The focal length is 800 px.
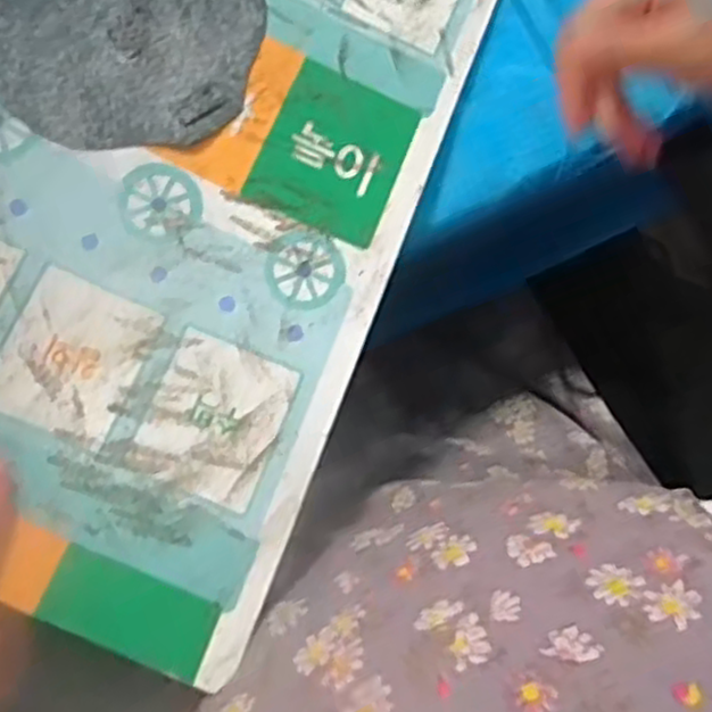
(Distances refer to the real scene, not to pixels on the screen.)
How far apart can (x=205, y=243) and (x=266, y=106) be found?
3.19 inches

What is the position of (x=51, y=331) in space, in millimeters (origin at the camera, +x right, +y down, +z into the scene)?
(-141, -16, 381)

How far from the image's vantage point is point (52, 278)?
378mm

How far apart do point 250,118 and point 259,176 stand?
0.104ft

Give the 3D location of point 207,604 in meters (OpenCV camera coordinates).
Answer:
(-0.064, 0.099, 0.381)

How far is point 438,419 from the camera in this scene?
57.4cm

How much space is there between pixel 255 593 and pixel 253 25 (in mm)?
275

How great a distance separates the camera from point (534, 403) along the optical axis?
579 millimetres

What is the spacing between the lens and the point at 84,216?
1.251 ft

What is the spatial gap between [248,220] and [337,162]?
58 mm

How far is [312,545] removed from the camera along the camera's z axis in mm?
433

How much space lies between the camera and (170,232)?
395mm

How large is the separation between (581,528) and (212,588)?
0.16 m

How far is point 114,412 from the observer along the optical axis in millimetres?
387

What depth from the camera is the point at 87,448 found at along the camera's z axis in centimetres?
38.3

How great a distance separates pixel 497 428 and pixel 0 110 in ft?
1.21

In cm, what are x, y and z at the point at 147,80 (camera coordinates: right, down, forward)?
(-10.7, -14.1, 38.6)

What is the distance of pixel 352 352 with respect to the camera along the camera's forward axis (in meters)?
0.41
